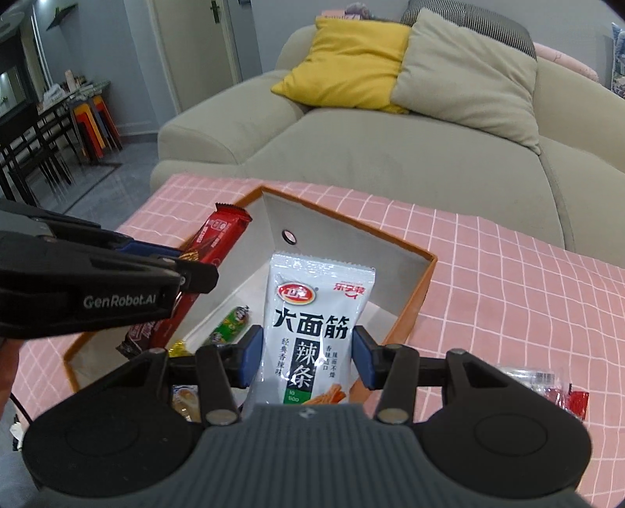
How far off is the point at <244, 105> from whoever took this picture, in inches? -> About 29.4 inches.
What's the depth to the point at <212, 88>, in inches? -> About 87.2 inches.
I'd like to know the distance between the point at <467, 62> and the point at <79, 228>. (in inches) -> About 36.3 inches.
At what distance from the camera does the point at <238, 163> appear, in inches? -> About 25.8 inches.
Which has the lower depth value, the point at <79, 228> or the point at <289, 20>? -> The point at <79, 228>.
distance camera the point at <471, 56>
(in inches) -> About 23.1 inches.
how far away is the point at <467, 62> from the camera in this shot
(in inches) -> About 23.2 inches.
